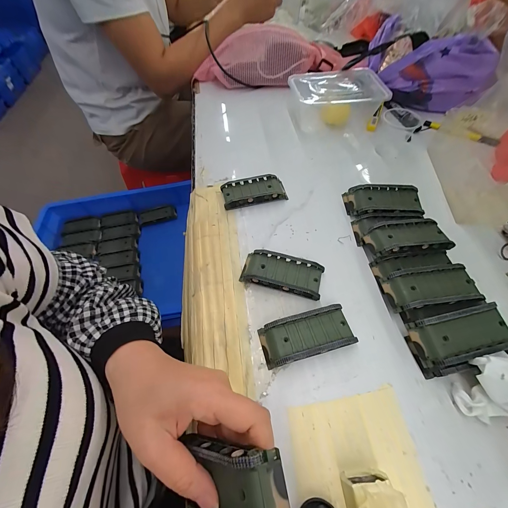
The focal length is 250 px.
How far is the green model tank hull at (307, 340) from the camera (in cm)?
26.7
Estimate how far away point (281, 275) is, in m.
0.297
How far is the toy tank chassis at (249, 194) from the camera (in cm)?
38.4
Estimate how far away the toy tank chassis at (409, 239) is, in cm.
32.0
